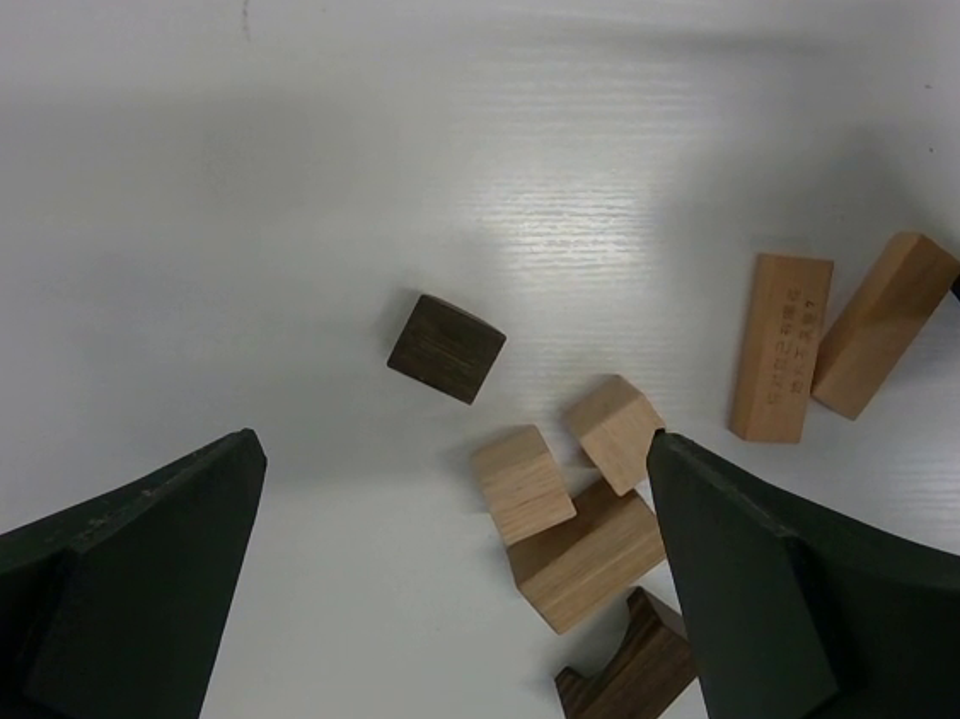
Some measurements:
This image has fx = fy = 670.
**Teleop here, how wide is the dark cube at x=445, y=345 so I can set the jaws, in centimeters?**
3.5 centimeters

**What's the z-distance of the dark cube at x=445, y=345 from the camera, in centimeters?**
24.4 centimeters

